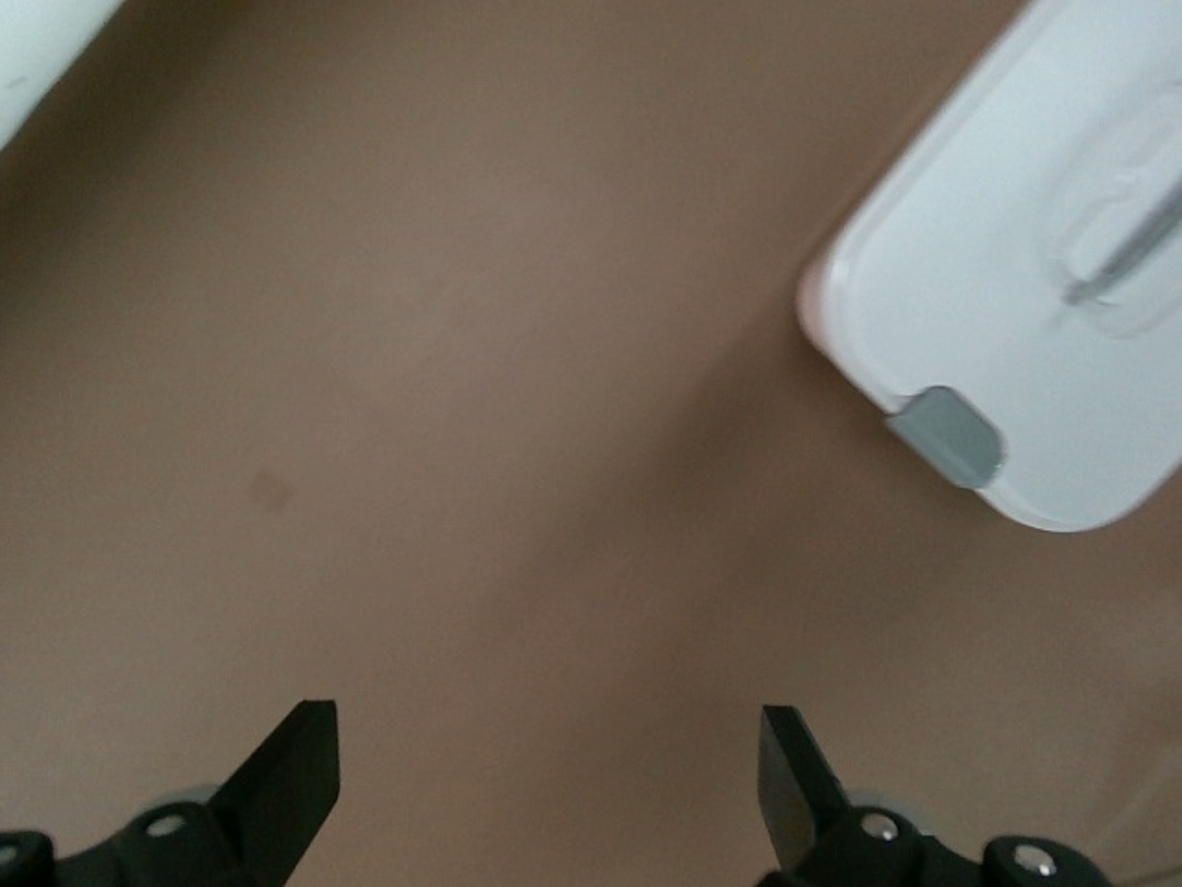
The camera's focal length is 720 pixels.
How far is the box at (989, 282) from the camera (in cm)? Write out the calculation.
True size ≈ 23.6 cm
Edge pixels: (989, 48), (989, 505)
Size in pixels = 505 - 48 = 457 px
Depth = focal length · true size / size in pixels = 720 · 23.6 / 457 = 37.2 cm
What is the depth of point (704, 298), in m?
0.515
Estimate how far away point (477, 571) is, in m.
0.544
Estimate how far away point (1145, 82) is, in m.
0.357
